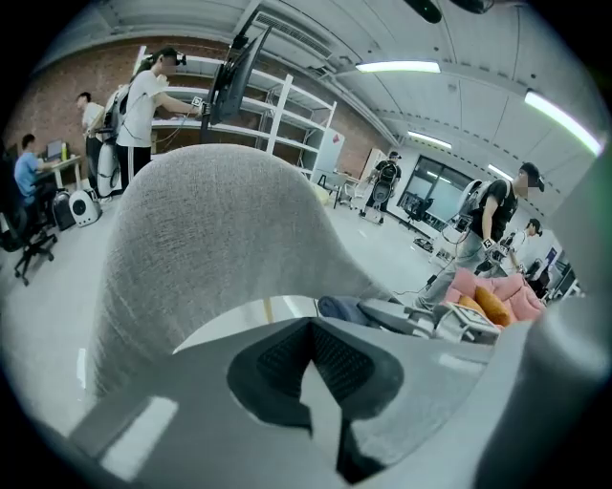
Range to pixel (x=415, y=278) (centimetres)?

168.4 cm

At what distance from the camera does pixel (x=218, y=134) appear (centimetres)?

171.0 cm

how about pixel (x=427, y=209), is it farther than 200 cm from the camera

yes

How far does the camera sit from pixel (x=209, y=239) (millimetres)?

167 mm

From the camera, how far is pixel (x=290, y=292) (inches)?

11.0 in

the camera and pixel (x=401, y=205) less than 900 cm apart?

yes

